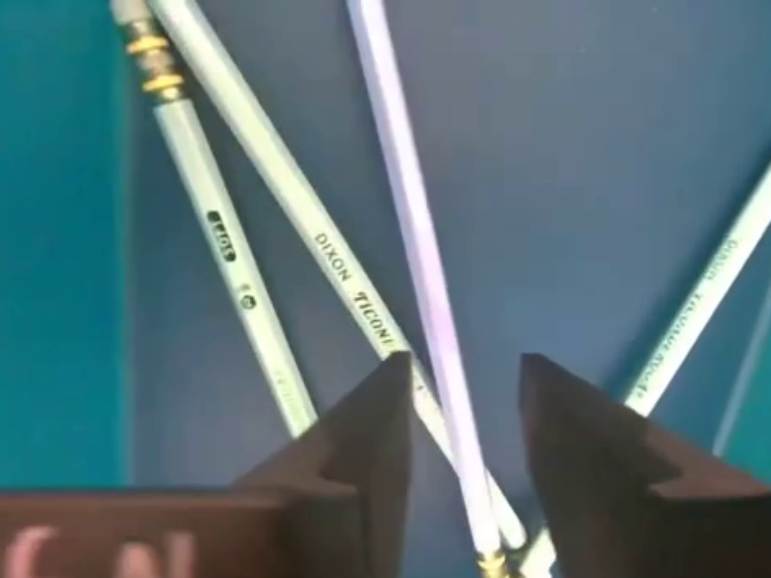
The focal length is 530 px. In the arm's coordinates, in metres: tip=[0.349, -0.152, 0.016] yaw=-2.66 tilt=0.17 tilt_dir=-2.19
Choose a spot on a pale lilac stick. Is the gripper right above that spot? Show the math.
Pale lilac stick: at (414, 245)
Where the gripper would land: (458, 352)
Gap right in the picture ≈ -0.009 m
Gap up in the picture ≈ 0.025 m
Picture right, in the arm's axes = (cos(yaw), sin(yaw)) = (cos(-2.66), sin(-2.66)) = (-0.886, -0.463)
Picture up, in the arm's axes = (-sin(yaw), cos(yaw)) = (0.463, -0.886)
Move = gap right × picture right + gap up × picture up = -0.009 × (-0.886, -0.463) + 0.025 × (0.463, -0.886) = (0.020, -0.018) m
New position = tip + move = (0.349, -0.152) + (0.020, -0.018) = (0.369, -0.170) m
Distance to move = √(0.020² + (-0.018)²) = 0.027 m
Lined up (within 0.02 m)? 0.027 ≥ 0.02, so no
